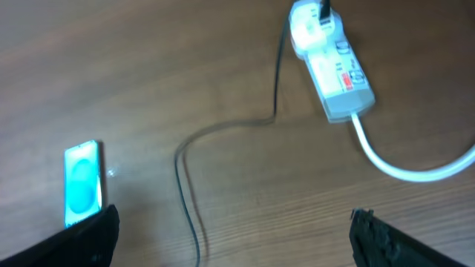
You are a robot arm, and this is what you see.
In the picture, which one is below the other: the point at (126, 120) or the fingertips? The fingertips
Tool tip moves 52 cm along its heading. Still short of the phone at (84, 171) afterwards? Nope
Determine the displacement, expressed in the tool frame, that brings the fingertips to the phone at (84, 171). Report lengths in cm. 25.7 cm to the left, 15.7 cm down and 26.8 cm forward
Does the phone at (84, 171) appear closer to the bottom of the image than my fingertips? Nope
